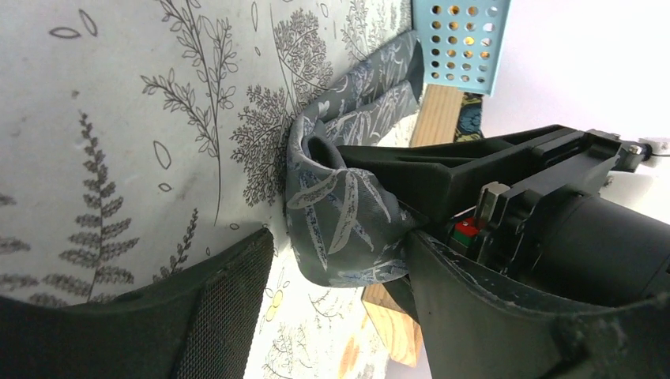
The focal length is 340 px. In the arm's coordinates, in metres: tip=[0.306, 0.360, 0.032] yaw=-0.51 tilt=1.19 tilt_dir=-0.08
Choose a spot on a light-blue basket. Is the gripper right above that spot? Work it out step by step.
Light-blue basket: at (459, 25)
Going straight down, the gripper lands at: (336, 235)
Gap right in the picture: about 0.240 m
Gap up in the picture: about 0.078 m
Picture right, in the arm's axes = (cos(yaw), sin(yaw)) = (cos(-0.51), sin(-0.51)) = (0.873, -0.488)
Picture up, in the arm's axes = (-sin(yaw), cos(yaw)) = (0.488, 0.873)
Move = gap right * picture right + gap up * picture up = 0.240 * (0.873, -0.488) + 0.078 * (0.488, 0.873) = (0.248, -0.049) m
Target = tip + move = (0.306, 0.360) + (0.248, -0.049) = (0.554, 0.311) m
Distance to move = sqrt(0.248^2 + (-0.049)^2) = 0.253 m
Lined up (within 0.02 m)? 0.253 >= 0.02, so no
